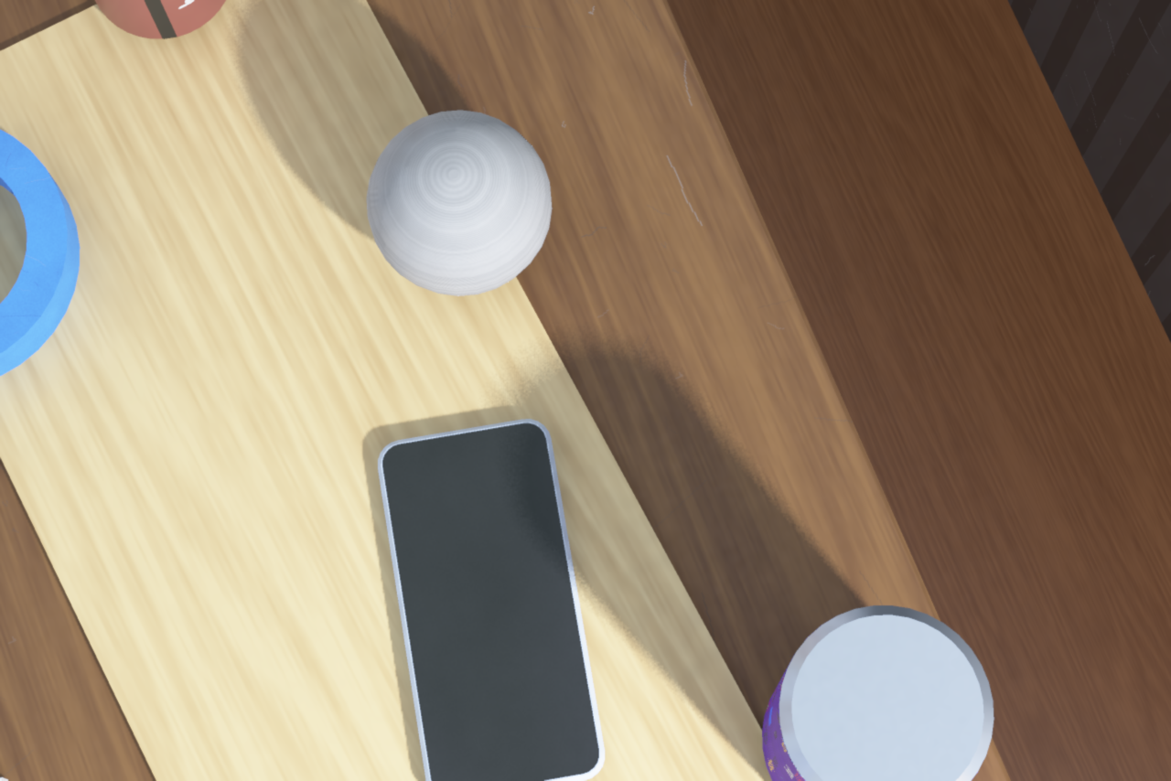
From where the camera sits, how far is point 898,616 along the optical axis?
2.834 ft

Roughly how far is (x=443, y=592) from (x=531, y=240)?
5.54 inches

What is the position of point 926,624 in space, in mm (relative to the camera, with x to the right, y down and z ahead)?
(118, 81, 863)

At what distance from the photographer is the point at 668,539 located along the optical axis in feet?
3.232

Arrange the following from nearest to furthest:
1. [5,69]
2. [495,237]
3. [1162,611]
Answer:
[495,237] < [5,69] < [1162,611]

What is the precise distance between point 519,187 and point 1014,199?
87.1 cm

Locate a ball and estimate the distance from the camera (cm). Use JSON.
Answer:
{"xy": [459, 203], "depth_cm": 94.1}

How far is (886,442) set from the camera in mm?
1716

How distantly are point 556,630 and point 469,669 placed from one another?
37 millimetres

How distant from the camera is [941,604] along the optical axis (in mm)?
1690

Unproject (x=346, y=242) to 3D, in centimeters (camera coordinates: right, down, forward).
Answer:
(-9.7, -6.0, 101.2)

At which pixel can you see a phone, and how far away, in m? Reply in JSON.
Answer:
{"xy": [490, 606], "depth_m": 0.969}

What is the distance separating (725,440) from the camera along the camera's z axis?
994mm

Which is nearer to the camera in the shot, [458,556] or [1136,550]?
[458,556]

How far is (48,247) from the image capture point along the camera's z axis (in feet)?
3.242

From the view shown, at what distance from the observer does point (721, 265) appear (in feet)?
3.316

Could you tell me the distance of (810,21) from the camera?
1788mm

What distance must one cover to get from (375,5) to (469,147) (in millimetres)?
122

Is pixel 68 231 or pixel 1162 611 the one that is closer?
pixel 68 231
